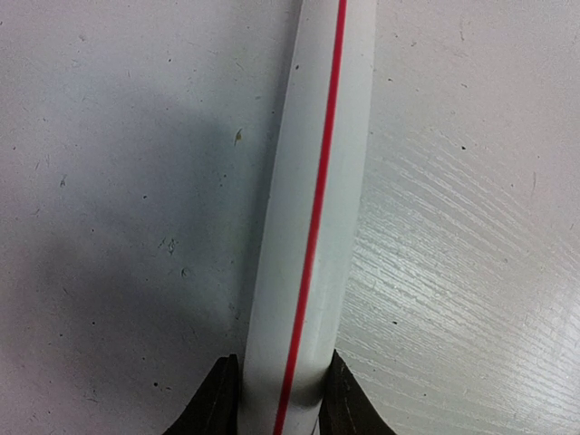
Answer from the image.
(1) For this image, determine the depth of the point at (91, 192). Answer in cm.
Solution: It's 9.9 cm away.
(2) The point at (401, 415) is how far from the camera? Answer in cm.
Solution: The point at (401, 415) sits about 9.2 cm away.
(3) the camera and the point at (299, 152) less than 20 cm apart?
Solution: Yes.
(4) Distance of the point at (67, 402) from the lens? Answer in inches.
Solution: About 3.8 in from the camera.
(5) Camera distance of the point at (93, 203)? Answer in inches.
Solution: The point at (93, 203) sits about 3.9 in away.
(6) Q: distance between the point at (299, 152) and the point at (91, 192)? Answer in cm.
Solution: Around 7.6 cm, point to point.
